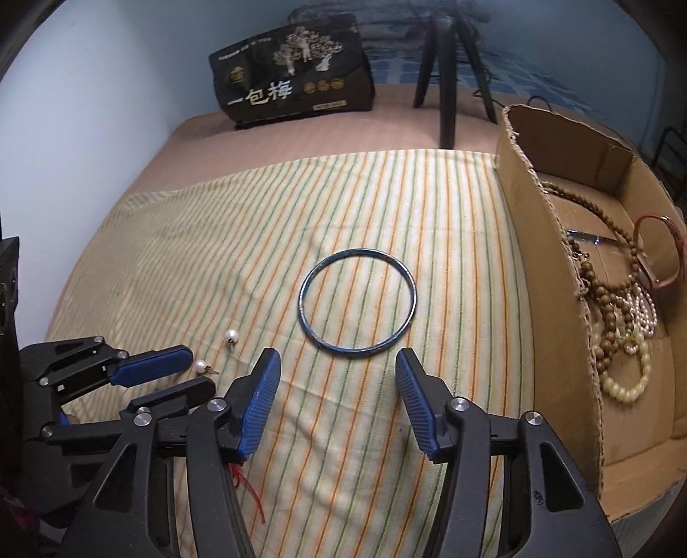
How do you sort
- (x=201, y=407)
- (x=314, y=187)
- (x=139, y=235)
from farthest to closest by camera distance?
(x=139, y=235)
(x=314, y=187)
(x=201, y=407)

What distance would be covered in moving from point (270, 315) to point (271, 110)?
32.9 centimetres

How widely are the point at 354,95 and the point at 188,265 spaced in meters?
0.292

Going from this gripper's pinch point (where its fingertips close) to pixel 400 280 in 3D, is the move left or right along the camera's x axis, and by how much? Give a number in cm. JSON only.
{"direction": "right", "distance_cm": 3.6}

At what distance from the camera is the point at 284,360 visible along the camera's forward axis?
0.140 m

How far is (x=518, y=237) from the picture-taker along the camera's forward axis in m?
0.143

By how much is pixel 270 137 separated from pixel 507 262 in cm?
31.8

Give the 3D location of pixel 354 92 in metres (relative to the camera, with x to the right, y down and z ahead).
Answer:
(0.022, -0.255, 0.282)

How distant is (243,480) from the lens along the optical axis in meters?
0.107

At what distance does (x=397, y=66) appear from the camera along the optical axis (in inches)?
19.11

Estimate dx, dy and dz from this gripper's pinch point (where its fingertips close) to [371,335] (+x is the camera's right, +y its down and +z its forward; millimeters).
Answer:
(17, -10, 9)

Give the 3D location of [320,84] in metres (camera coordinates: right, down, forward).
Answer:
(-0.023, -0.266, 0.277)

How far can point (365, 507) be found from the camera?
0.299 ft

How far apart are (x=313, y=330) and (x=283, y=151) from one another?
0.226 m

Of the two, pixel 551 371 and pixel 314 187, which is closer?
pixel 551 371

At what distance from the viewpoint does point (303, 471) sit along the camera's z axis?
0.106 meters

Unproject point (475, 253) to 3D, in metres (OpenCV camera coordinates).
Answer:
(0.087, -0.020, 0.151)

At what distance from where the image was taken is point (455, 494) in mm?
40

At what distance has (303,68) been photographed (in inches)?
10.40

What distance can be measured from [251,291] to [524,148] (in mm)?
250

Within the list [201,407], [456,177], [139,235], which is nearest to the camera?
[201,407]

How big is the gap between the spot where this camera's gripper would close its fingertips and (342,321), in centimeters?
2.3

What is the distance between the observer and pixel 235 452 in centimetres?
6.0

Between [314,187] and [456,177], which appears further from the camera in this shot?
[314,187]

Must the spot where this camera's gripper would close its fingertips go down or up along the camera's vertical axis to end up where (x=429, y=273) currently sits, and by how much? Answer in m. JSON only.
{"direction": "up", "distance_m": 0.044}

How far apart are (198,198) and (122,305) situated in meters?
0.142

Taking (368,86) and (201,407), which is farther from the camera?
(368,86)
